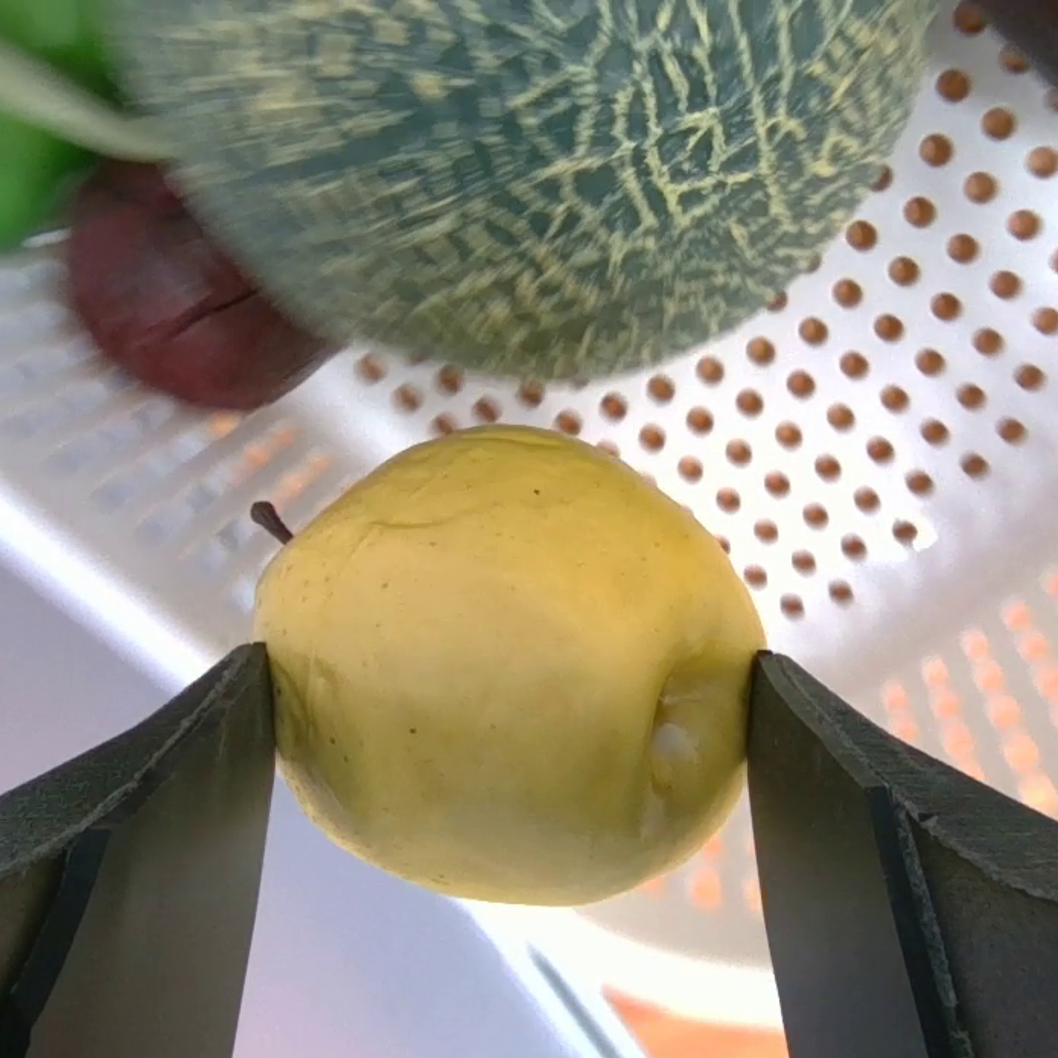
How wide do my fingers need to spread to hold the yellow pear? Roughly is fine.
around 7 centimetres
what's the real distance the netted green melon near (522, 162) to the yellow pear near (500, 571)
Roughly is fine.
around 5 centimetres
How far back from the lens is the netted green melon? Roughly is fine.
around 11 centimetres
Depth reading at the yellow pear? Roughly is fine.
around 12 centimetres
